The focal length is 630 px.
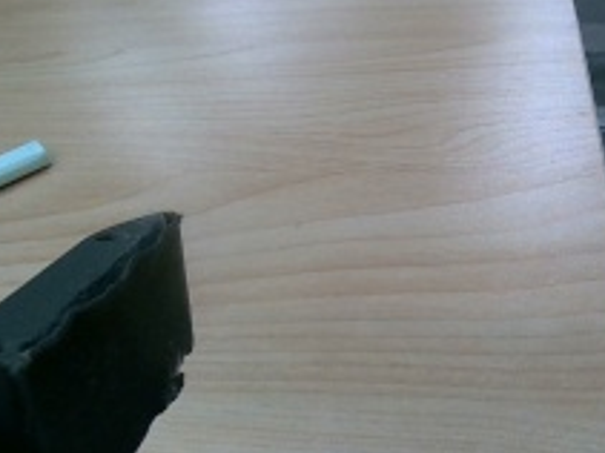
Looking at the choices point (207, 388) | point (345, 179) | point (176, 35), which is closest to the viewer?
point (207, 388)

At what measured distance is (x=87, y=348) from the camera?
7.2 cm

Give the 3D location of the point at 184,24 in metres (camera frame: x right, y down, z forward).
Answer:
(-0.058, -0.104, 0.331)

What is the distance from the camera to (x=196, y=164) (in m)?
0.23

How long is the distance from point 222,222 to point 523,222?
0.306ft

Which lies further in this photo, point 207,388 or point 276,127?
point 276,127

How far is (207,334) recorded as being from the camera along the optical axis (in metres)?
0.17

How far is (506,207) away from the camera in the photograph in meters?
0.18

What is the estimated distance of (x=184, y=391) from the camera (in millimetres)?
159

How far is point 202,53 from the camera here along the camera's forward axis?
0.985 ft

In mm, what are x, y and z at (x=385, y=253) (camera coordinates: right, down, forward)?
(24, 8, 178)

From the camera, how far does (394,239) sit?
18.2cm

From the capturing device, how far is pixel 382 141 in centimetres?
22.0

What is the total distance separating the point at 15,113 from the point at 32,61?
5.1 cm

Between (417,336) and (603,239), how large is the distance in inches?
2.42

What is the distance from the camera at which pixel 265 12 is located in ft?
1.07

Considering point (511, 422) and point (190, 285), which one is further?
point (190, 285)

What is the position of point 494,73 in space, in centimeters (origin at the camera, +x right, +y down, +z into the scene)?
(7.8, -6.2, 24.1)

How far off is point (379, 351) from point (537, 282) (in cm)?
4.6

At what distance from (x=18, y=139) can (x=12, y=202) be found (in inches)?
1.73

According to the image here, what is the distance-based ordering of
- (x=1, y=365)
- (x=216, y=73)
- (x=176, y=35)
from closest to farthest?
1. (x=1, y=365)
2. (x=216, y=73)
3. (x=176, y=35)

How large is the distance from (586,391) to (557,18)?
0.647ft
